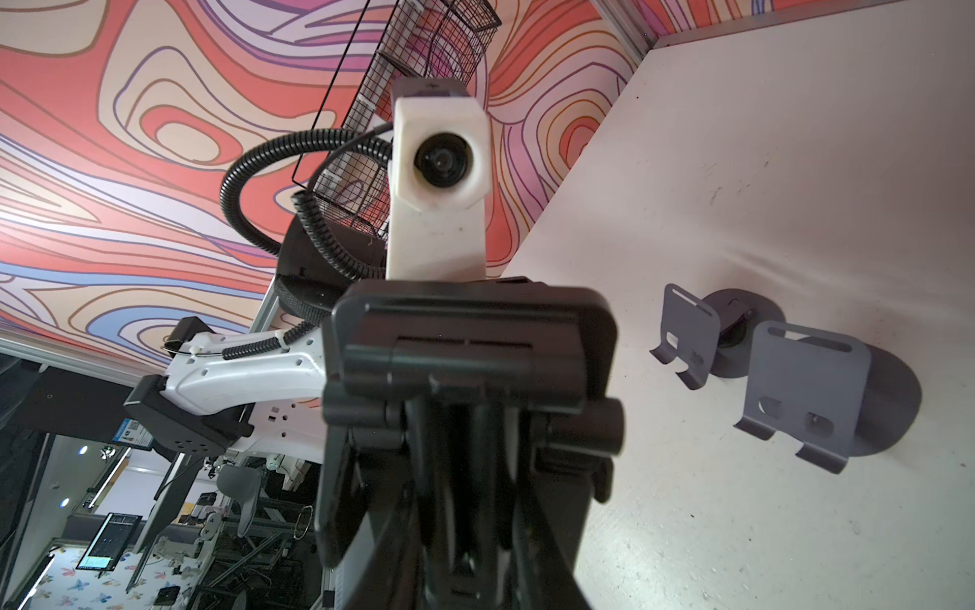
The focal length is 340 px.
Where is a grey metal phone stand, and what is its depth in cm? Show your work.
Location: (807, 373)
Edges: (793, 436), (817, 329)
Size in pixels = √((817 - 793)² + (436 - 329)²) = 110 px
Real size ≈ 7.6 cm
Depth = focal length × real size / size in pixels = 340 × 7.6 / 110 = 23.5 cm
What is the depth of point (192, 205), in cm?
59.1
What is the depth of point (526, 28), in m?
0.61
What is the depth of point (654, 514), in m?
0.33
